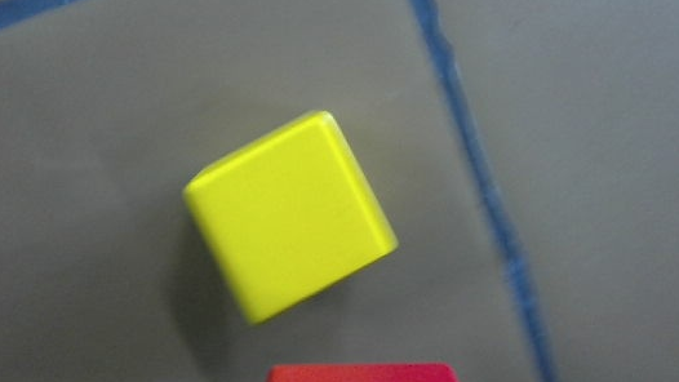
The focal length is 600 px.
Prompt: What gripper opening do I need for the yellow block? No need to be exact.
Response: 52 mm

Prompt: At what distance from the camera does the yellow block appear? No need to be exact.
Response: 183 mm

